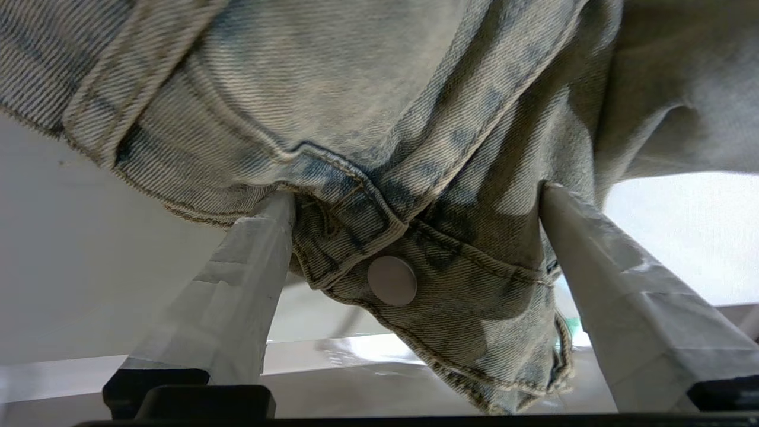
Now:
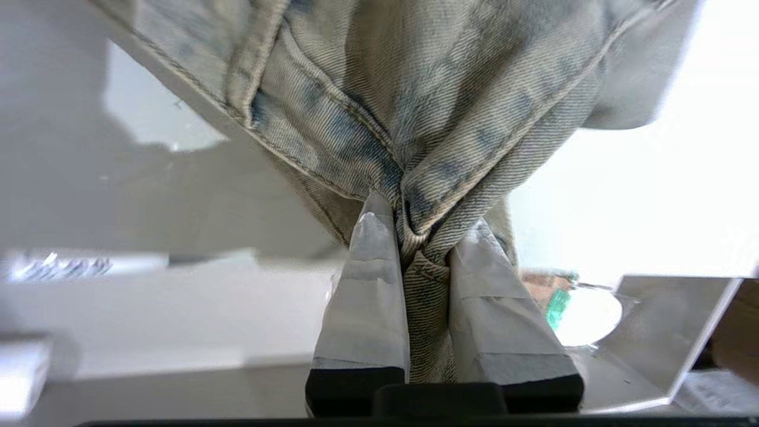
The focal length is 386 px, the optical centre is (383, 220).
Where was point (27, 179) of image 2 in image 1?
out of view
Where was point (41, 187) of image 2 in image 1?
out of view
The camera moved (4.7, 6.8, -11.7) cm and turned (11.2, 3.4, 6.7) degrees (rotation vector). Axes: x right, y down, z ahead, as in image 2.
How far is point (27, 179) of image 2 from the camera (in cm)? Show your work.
Same point in image 1: out of view, so can't triangulate
Depth ≈ 31.6 cm
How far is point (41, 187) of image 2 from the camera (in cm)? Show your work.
Same point in image 1: out of view, so can't triangulate
Depth ≈ 32.1 cm
